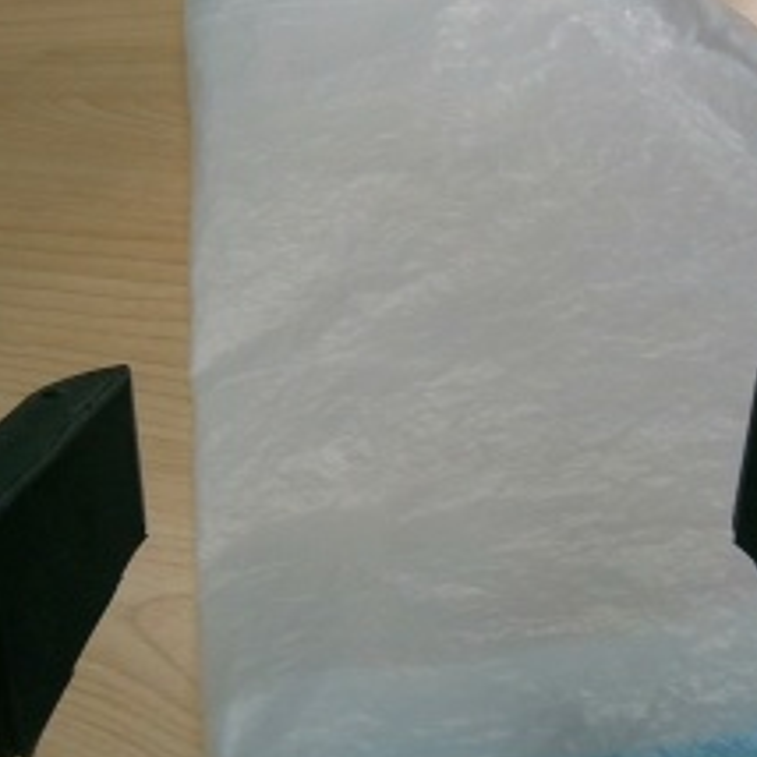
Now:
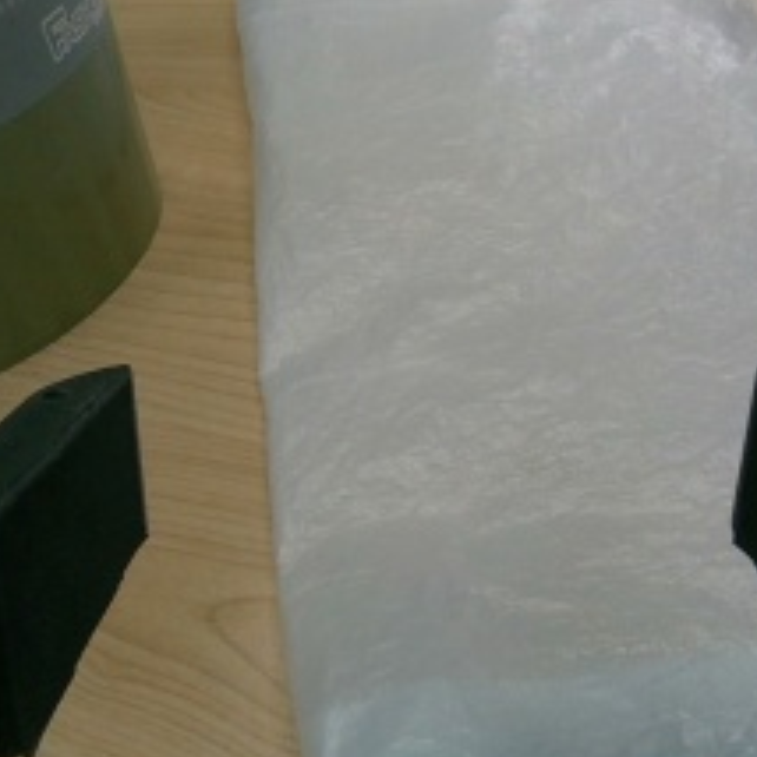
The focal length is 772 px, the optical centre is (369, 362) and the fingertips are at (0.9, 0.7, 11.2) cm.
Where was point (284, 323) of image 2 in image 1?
[215, 322]
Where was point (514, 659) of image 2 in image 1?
[421, 645]
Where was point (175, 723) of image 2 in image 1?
[90, 723]
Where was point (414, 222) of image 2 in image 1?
[347, 216]
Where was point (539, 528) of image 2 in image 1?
[457, 514]
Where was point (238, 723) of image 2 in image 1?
[152, 721]
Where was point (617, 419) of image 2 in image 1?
[539, 401]
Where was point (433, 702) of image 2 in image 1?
[333, 690]
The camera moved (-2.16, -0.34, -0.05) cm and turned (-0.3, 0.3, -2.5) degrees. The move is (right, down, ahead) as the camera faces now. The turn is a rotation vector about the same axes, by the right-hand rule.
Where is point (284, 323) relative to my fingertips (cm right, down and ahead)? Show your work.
Match in image 1: (215, 322)
Lens distortion: small
With the camera's turn undone = (215, 322) rotated by (0.3, -0.3, 2.5) degrees = (213, 311)
Shift in x = 213 - 284 = -71 px
Pixels from centre = 213 - 369 = -156 px
Depth = (focal length * move right - pixels from centre * move ahead) / shift = (772 * (-2.16) - (-156) * (-0.05)) / (-71) = (-1667.52 - 7.8) / (-71) = -1675.32 / (-71) = 23.6 cm
Right of the camera = (x - centre x) * depth / focal length = (284 - 369) * 23.6 / 772 = -2.6 cm
Down from the camera = (y - centre y) * depth / focal length = (323 - 362) * 23.6 / 772 = -1.2 cm
From the fingertips = (right, down, depth) - fingertips = (-2.6, -1.2, 23.6) - (0.9, 0.7, 11.2) = (-3.5, -1.9, 12.4) cm
Between the fingers? no
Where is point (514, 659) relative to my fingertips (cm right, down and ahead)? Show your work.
Match in image 1: (421, 645)
Lens distortion: small
With the camera's turn undone = (421, 645) rotated by (0.3, -0.3, 2.5) degrees = (405, 642)
Shift in x = 405 - 514 = -109 px
Pixels from centre = 405 - 369 = 36 px
Depth = (focal length * move right - pixels from centre * move ahead) / shift = (772 * (-2.16) - 36 * (-0.05)) / (-109) = (-1667.52 - (-1.8)) / (-109) = -1665.72 / (-109) = 15.3 cm
Right of the camera = (x - centre x) * depth / focal length = (514 - 369) * 15.3 / 772 = 2.9 cm
Down from the camera = (y - centre y) * depth / focal length = (659 - 362) * 15.3 / 772 = 5.9 cm
From the fingertips = (right, down, depth) - fingertips = (2.9, 5.9, 15.3) - (0.9, 0.7, 11.2) = (2.0, 5.2, 4.1) cm
Between the fingers? no
